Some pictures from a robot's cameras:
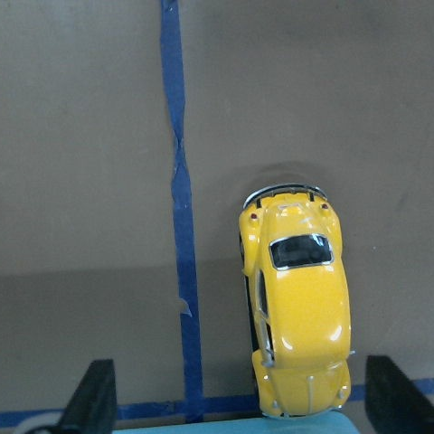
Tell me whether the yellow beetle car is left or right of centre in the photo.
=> right
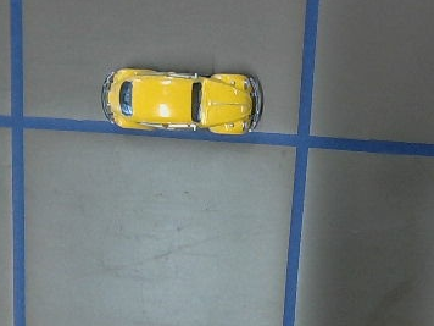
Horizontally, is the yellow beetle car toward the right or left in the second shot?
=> left
